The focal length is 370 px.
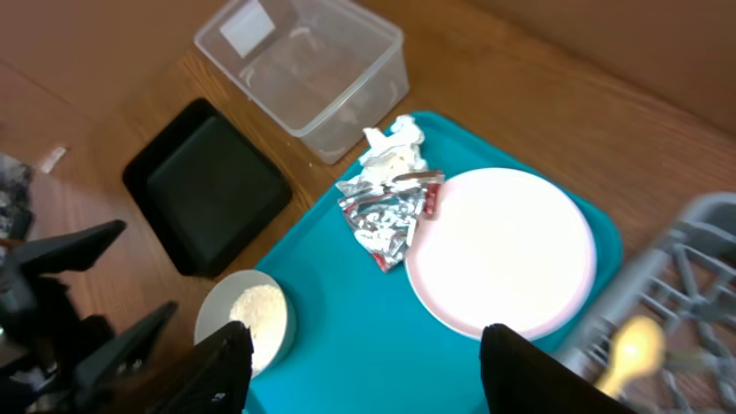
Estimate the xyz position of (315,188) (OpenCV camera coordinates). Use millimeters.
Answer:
(-68, -24, 519)

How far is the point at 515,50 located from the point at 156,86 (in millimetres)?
660

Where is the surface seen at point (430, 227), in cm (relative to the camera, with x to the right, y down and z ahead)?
(7.6, 2.5, 43.0)

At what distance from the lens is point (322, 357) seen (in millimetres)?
423

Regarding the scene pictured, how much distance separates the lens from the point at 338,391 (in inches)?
15.83

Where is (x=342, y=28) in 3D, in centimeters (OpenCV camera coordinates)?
(-3.3, -25.9, 54.3)

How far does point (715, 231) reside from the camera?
0.291 metres

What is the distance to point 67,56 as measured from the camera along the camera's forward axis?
66.4 centimetres

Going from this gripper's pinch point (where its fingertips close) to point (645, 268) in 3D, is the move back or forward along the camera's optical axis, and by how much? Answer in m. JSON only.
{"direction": "forward", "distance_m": 0.185}

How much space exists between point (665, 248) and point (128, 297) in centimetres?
64.6

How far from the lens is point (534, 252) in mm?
393

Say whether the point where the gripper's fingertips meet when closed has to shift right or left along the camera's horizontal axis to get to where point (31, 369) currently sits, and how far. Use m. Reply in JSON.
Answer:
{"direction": "left", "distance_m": 0.267}

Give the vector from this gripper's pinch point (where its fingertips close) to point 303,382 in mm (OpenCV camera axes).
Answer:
(-69, 164, 323)

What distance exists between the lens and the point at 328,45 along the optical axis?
0.620 metres

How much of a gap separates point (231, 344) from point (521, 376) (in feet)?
0.200

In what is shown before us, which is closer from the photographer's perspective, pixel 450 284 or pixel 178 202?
pixel 450 284

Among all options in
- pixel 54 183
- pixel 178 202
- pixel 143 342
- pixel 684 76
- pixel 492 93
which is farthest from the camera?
pixel 54 183

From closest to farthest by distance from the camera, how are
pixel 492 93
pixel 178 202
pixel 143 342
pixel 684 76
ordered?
1. pixel 143 342
2. pixel 684 76
3. pixel 492 93
4. pixel 178 202

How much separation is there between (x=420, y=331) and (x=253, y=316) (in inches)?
8.03

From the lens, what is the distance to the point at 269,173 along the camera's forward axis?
55.2 cm

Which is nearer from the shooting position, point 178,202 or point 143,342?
point 143,342

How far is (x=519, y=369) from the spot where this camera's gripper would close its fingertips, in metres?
0.038

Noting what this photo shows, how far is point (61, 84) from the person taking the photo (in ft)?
2.260

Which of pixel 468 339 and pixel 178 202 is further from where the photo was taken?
pixel 178 202

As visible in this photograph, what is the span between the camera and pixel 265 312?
45.0 cm

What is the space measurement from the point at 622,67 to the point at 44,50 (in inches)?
35.02

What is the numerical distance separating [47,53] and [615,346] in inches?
36.21
